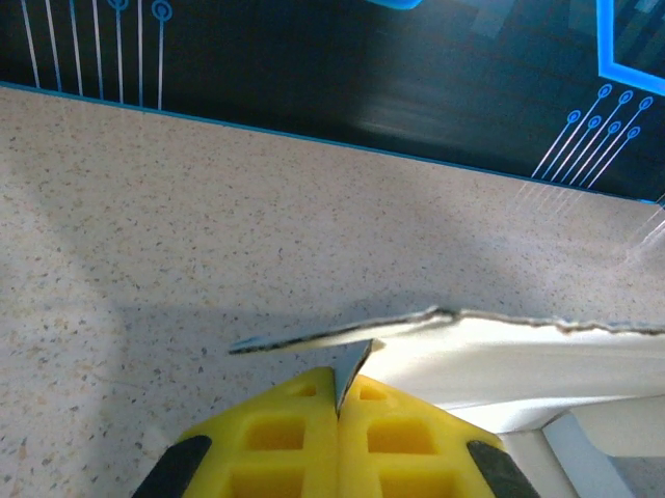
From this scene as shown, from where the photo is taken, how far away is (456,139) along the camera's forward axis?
0.522 m

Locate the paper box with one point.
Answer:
(499, 353)

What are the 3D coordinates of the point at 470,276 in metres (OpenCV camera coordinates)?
(0.121, 0.025, 0.356)

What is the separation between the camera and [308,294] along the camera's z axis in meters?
0.286

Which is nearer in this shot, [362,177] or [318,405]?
[318,405]

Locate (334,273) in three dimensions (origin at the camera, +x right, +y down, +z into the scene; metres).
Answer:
(0.001, 0.019, 0.310)

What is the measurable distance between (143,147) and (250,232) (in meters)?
0.134

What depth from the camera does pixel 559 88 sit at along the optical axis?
499mm

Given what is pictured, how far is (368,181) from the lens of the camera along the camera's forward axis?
0.424m

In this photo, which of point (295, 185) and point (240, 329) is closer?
point (240, 329)

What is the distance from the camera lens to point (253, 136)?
1.382ft

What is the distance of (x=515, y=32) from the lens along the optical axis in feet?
1.455

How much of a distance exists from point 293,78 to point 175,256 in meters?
0.255

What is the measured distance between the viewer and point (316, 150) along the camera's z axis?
0.438m

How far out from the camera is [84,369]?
0.205 metres

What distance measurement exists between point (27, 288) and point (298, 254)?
0.171 metres

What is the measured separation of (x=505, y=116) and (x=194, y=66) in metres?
0.376

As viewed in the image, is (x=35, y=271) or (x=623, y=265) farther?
(x=623, y=265)
